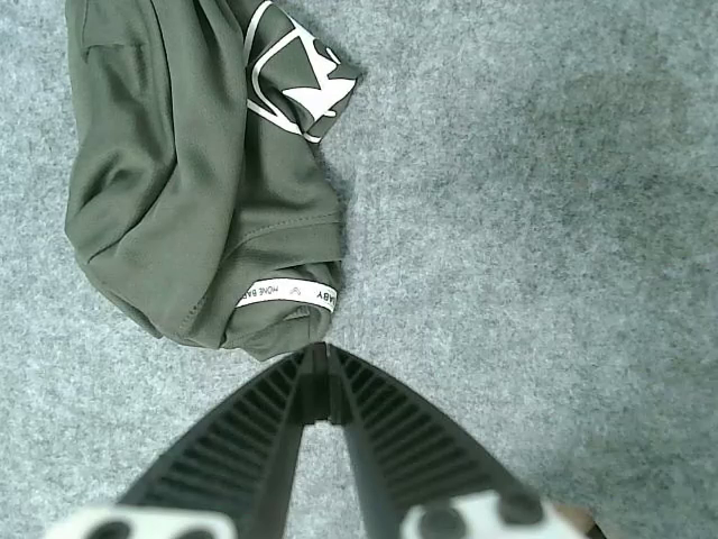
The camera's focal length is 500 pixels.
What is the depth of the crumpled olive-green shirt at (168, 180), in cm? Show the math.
True size ≈ 11.3 cm
Edges: (71, 180), (329, 180)
Size in the image = 329 − 71 = 258 px
Depth = focal length × true size ÷ size in the image = 500 × 11.3 ÷ 258 = 21.9 cm
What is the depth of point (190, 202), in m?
0.21
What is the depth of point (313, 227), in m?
0.23
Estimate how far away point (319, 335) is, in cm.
24.4
